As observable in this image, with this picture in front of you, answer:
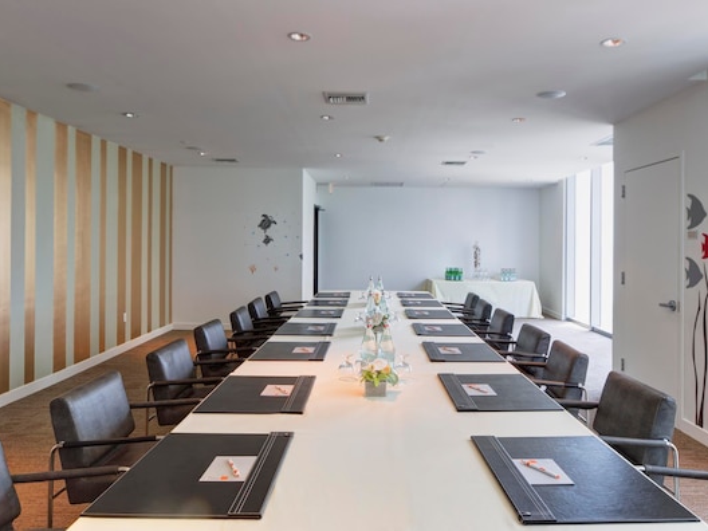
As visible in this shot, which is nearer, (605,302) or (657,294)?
(657,294)

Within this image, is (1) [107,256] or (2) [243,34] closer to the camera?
(2) [243,34]

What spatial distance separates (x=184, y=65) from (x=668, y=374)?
14.4 feet

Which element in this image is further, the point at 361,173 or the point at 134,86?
the point at 361,173

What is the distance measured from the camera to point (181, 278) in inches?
337

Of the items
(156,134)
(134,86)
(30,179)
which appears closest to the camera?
(134,86)

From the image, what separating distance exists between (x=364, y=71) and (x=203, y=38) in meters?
1.11

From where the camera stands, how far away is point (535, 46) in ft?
10.5

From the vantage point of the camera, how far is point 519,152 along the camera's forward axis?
22.2 ft

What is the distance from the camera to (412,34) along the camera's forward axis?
305cm

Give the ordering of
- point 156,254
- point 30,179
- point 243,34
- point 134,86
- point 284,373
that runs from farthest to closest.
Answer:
point 156,254, point 30,179, point 134,86, point 243,34, point 284,373

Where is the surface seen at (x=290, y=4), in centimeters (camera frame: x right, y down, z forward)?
(-32, -133, 272)

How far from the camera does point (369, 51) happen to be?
3342mm

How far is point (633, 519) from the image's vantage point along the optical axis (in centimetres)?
114

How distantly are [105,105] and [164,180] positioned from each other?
11.7ft

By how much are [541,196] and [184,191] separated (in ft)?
22.5

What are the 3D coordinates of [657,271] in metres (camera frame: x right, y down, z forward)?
(2.56, 0.05, 4.37)

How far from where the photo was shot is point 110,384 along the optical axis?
235cm

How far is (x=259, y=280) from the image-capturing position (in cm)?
846

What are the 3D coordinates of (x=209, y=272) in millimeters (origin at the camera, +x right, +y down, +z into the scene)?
(-2282, 117, 8508)

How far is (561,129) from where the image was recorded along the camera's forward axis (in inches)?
214

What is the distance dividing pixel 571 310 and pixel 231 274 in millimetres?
6037

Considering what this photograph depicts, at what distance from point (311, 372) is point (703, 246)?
121 inches
